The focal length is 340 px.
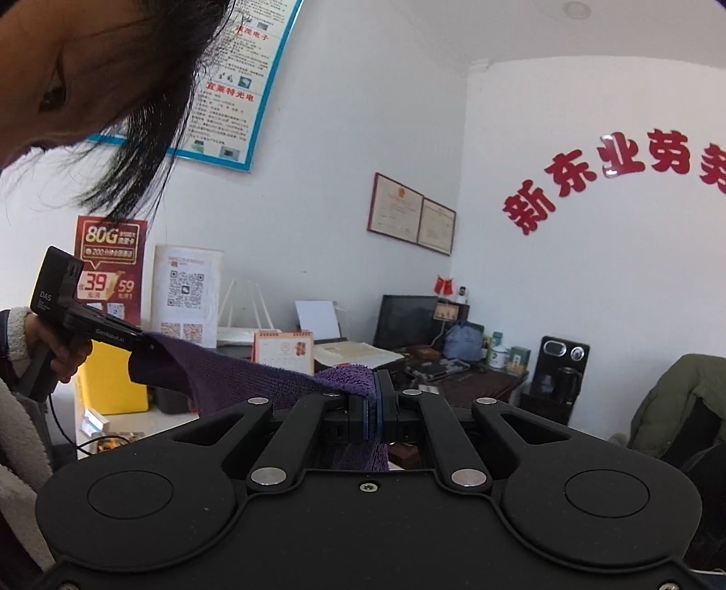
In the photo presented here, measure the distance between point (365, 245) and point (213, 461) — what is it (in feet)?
5.368

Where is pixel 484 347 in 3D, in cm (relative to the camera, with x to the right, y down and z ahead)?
(72.3, 30.2, 202.0)

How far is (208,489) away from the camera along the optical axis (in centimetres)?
5.0

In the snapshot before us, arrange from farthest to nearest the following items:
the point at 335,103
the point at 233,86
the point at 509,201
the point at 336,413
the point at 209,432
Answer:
the point at 509,201 → the point at 335,103 → the point at 233,86 → the point at 336,413 → the point at 209,432

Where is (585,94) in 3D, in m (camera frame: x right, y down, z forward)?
(1.413, -1.337, 1.571)

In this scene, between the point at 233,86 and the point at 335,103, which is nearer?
the point at 233,86

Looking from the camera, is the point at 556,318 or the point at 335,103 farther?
the point at 556,318

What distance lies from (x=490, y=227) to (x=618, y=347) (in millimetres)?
1131

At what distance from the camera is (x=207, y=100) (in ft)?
3.092

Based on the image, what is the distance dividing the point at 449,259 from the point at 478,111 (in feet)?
3.733

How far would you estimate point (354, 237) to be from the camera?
160.9 centimetres

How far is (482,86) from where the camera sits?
2077 mm

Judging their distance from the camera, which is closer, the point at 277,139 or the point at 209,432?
the point at 209,432

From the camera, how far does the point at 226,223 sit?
1.131m

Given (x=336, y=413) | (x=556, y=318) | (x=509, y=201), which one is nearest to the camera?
(x=336, y=413)

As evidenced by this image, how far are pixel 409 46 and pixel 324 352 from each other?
1839 mm

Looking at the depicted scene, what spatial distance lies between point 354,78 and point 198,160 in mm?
901

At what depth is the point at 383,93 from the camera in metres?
1.565

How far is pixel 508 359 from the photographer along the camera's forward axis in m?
1.846

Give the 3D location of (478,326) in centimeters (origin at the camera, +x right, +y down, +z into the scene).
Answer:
(70.3, 17.5, 207.9)

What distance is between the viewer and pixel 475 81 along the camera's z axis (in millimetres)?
2107

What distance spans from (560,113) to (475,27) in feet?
2.740

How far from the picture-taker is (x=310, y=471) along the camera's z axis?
6.0cm
